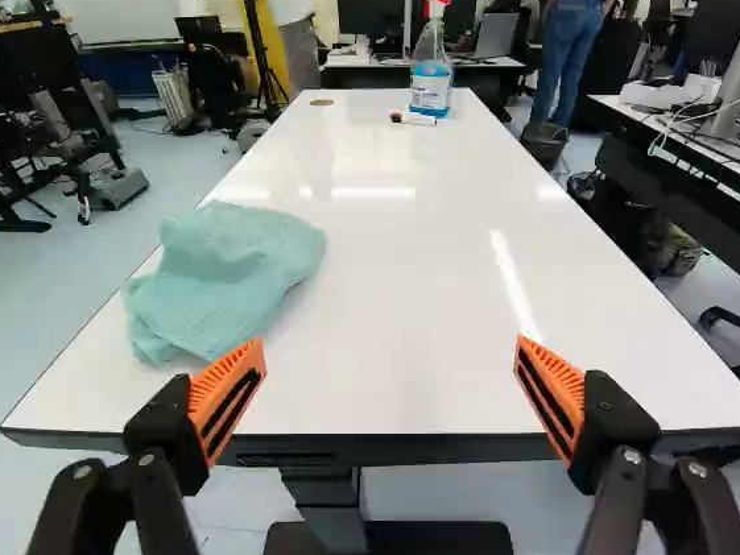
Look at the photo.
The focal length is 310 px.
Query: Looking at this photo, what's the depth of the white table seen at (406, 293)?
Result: Somewhere near 324 mm.
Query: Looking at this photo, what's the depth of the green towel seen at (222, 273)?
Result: Somewhere near 310 mm.
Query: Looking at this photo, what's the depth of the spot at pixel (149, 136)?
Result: Somewhere near 3053 mm.
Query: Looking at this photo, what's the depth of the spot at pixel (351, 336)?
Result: Somewhere near 281 mm.
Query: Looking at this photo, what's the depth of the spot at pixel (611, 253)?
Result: Somewhere near 374 mm.
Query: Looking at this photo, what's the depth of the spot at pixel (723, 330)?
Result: Somewhere near 1226 mm.
